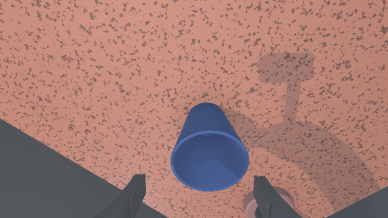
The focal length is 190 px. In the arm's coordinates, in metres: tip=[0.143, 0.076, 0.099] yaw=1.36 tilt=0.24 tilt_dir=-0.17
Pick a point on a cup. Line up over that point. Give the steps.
Cup: pixel (209, 151)
Spot straight below the gripper: (198, 108)
Error right in the picture ~ 0.014 m
Error up in the picture ~ -0.051 m
Picture right, in the arm's axes = (cos(yaw), sin(yaw)) = (cos(1.36), sin(1.36)) = (0.209, 0.978)
Picture up, in the arm's axes = (-sin(yaw), cos(yaw)) = (-0.978, 0.209)
Move = error right * picture right + error up * picture up = 0.014 * (0.209, 0.978) + (-0.051) * (-0.978, 0.209) = (0.053, 0.003) m
Target = tip + move = (0.143, 0.076) + (0.053, 0.003) = (0.196, 0.079) m
Length of the move = sqrt(0.053**2 + 0.003**2) = 0.053 m
Lined up before the move (within 0.02 m)? 0.053 >= 0.02, so no
